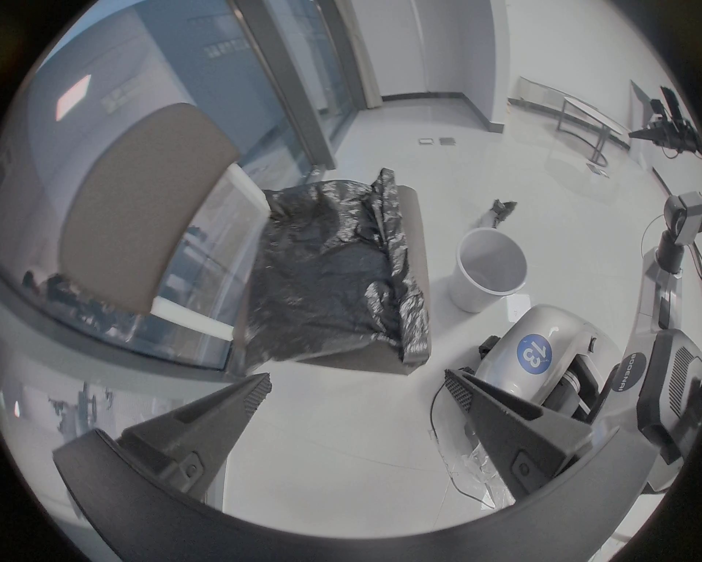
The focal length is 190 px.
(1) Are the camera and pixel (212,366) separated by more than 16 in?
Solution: Yes
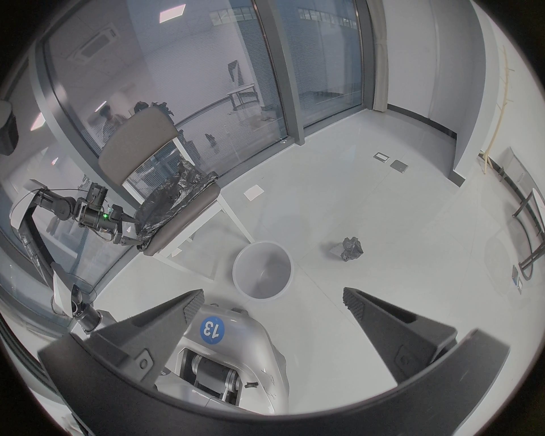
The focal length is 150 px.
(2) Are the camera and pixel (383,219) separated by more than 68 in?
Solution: No
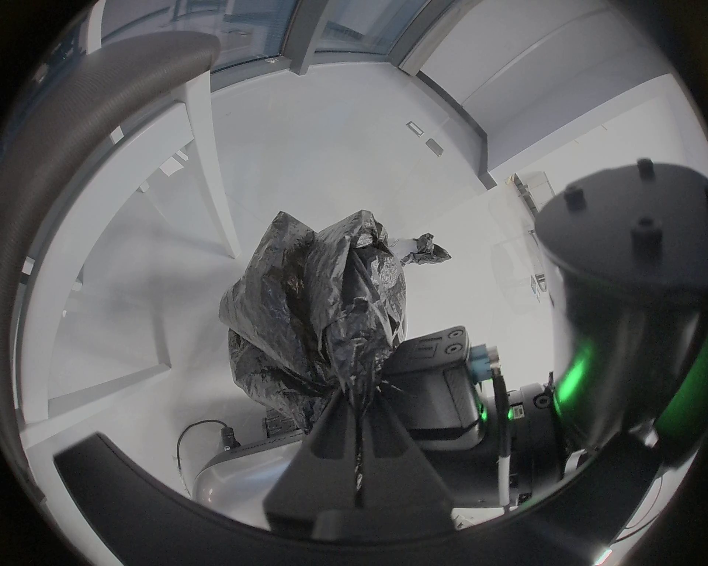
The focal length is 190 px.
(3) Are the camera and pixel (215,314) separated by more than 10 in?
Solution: Yes
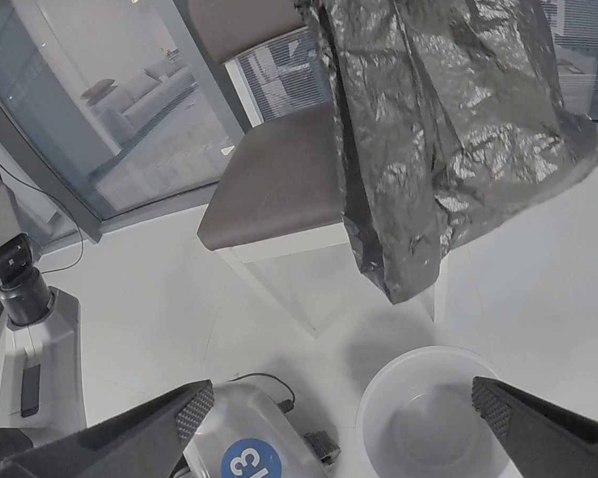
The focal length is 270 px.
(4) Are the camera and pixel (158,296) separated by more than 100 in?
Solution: No
